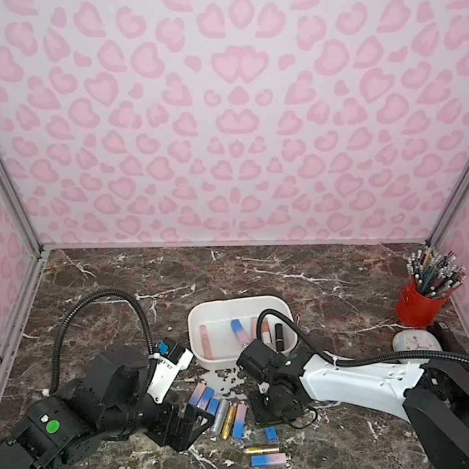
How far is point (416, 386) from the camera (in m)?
0.50
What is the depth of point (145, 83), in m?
0.92
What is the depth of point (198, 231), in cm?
124.4
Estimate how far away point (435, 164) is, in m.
1.08
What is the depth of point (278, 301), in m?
1.02
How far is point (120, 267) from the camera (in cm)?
119.8
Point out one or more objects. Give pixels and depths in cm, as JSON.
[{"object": "bundle of pencils", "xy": [439, 273], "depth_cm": 92.2}]
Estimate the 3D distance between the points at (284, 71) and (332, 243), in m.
0.53
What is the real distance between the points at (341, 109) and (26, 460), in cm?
93.1
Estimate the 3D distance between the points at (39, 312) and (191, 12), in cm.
78.9
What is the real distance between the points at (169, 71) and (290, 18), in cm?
26.8
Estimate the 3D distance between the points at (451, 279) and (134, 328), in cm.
74.7
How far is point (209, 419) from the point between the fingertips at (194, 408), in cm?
5.2
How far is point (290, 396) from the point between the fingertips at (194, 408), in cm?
16.3
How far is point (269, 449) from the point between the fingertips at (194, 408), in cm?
24.2
